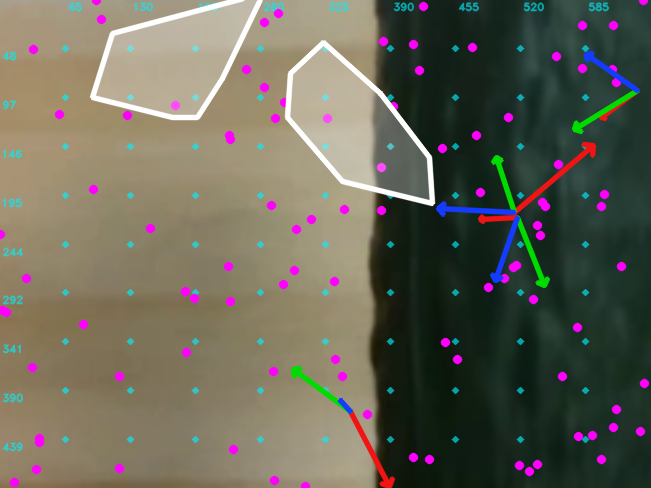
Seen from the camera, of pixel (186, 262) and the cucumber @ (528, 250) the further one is pixel (186, 262).
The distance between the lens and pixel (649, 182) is 12.1 centimetres.
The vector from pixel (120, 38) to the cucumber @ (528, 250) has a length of 24.6 centimetres.
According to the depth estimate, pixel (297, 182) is 32.5 centimetres from the camera.
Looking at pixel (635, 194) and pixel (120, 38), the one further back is pixel (120, 38).
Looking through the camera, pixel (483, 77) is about 11.8 centimetres away.
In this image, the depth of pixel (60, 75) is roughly 34.1 centimetres.
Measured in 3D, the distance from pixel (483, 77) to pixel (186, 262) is 20.8 centimetres.
